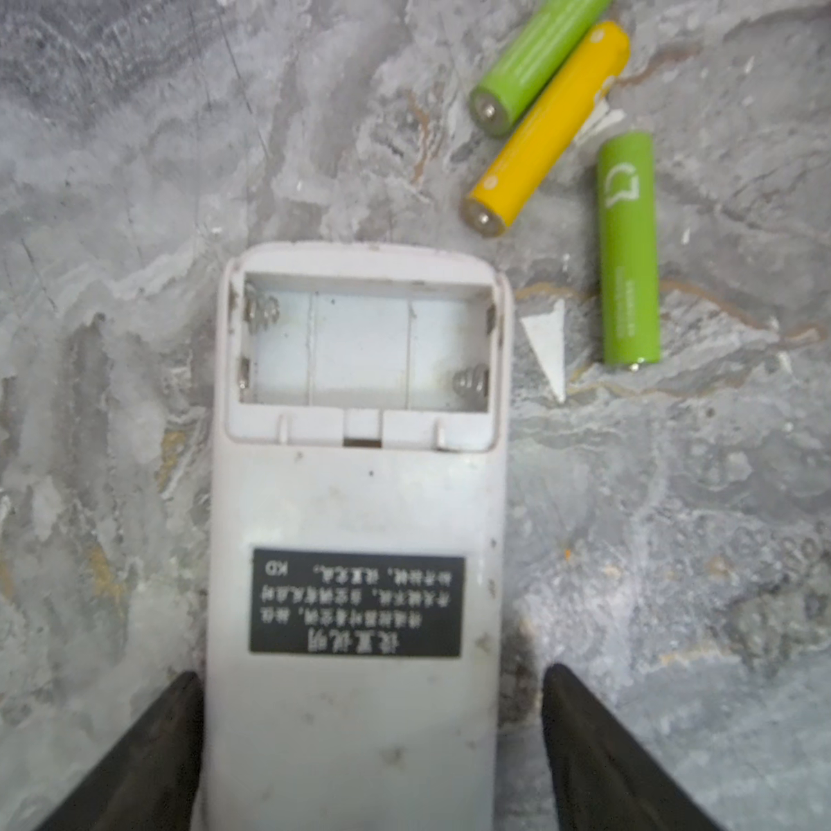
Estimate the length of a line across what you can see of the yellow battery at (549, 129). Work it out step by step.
Real span: about 1.0 cm
Opposite edges: (527, 113), (569, 144)
Span in pixels = sqrt((569 - 527)^2 + (144 - 113)^2) = 52 px
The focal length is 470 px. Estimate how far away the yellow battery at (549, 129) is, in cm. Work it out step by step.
Depth = focal length * real span / span in pixels = 470 * 1.0 / 52 = 9.0 cm
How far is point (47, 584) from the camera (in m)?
0.097
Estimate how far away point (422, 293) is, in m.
0.089
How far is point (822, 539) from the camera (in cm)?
10.4
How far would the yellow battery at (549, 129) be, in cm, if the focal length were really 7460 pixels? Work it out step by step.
Depth = focal length * real span / span in pixels = 7460 * 1.0 / 52 = 143.5 cm
